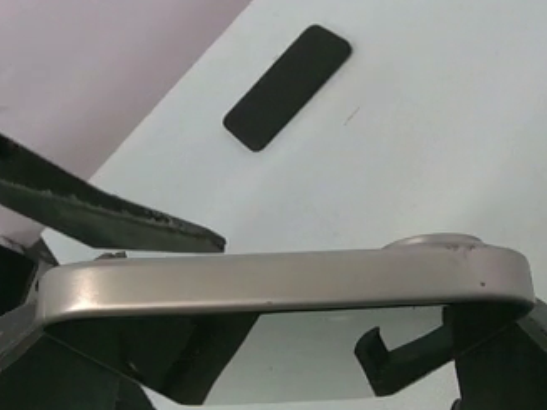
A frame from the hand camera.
The distance of the spot at (454, 82) from the slim silver-edged phone at pixel (286, 283) is about 532 millimeters.
The distance of the spot at (377, 61) from the spot at (116, 231) is about 455 millimeters.
The distance of the spot at (114, 186) from the spot at (250, 61) is about 210 millimeters.
The distance of the spot at (322, 39) from the spot at (454, 15) is about 140 millimeters.
Seen from the camera, the spot at (454, 82) lies at a depth of 577 millimeters.
Of the spot at (114, 186) and the slim silver-edged phone at pixel (286, 283), the more distant from the viewpoint is the spot at (114, 186).
Seen from the camera, the spot at (322, 39) lies at a depth of 683 millimeters.
